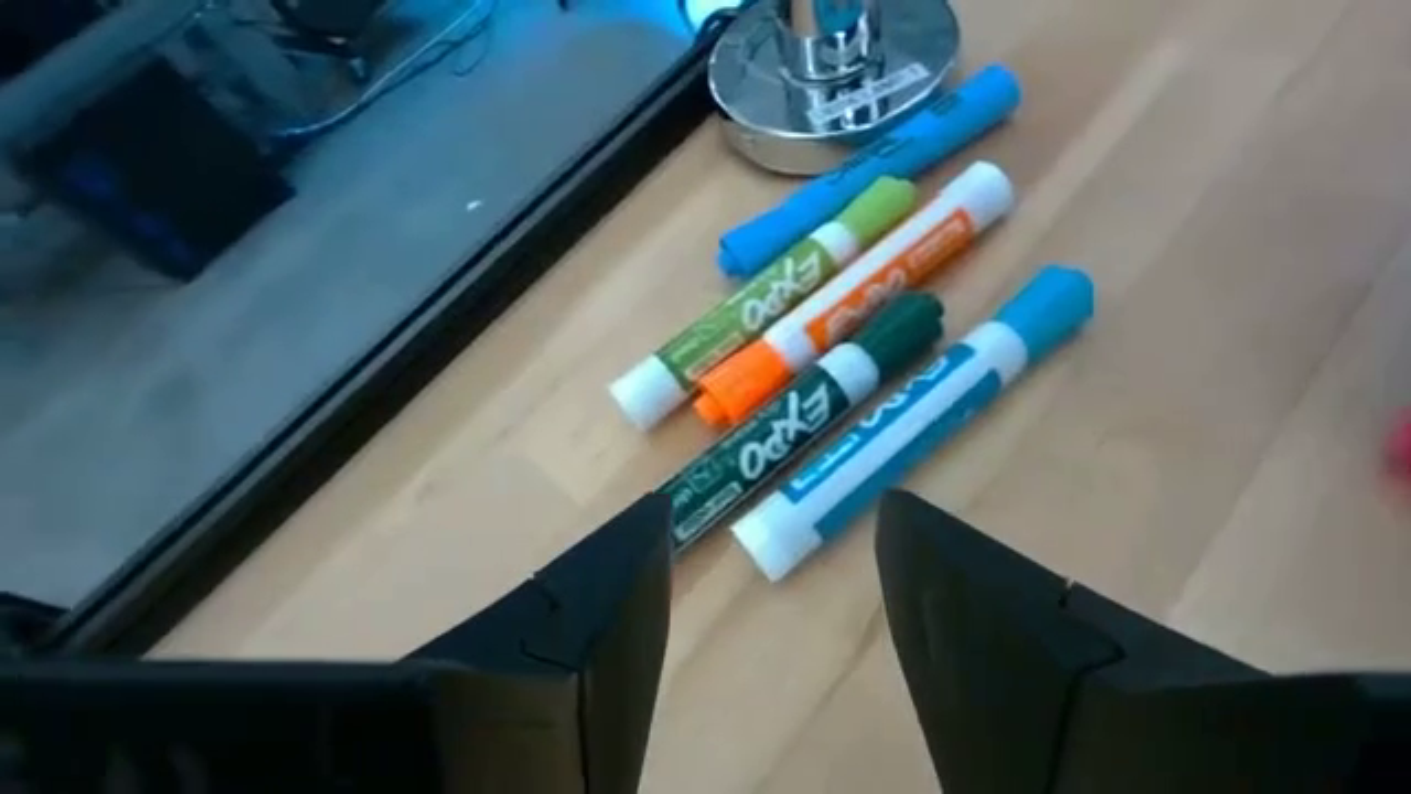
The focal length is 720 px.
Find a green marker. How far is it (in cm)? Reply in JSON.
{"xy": [894, 340], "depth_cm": 20.5}
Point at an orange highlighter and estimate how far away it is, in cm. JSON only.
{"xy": [973, 201], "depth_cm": 22.3}
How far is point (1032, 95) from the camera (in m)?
0.26
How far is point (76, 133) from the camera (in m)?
1.84
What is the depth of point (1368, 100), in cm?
21.5
